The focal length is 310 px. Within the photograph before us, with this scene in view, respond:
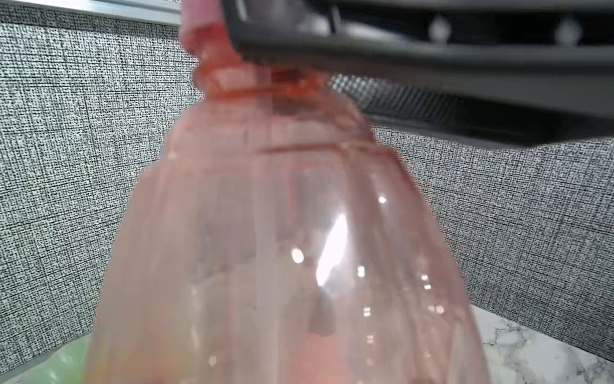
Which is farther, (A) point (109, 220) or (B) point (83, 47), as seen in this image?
(A) point (109, 220)

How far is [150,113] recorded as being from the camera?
20.66 inches

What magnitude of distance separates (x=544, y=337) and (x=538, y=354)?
48mm

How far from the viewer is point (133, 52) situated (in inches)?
19.00

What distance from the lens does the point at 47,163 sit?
1.354 feet

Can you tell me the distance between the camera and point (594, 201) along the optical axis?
54.0 centimetres

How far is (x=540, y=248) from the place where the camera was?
59.3 cm

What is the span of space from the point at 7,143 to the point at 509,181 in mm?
787

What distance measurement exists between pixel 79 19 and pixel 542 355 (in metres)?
0.832

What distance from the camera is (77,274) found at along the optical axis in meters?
0.471

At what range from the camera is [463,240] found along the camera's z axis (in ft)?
2.174

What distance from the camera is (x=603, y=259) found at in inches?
21.54

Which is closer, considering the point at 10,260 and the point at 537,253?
the point at 10,260

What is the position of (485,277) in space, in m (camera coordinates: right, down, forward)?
(0.356, 0.164, 0.653)

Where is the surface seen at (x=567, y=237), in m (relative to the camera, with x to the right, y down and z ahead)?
(0.438, 0.074, 0.568)

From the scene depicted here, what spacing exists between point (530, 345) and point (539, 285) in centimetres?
12.2

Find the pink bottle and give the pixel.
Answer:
(284, 292)
